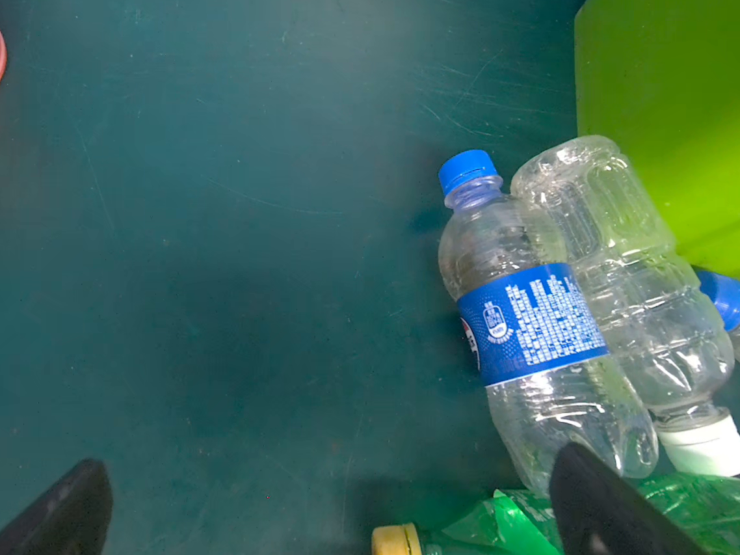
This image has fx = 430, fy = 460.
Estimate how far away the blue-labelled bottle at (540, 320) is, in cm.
18.8
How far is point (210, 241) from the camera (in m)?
0.236
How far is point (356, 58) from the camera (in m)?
0.305
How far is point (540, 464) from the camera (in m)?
0.184
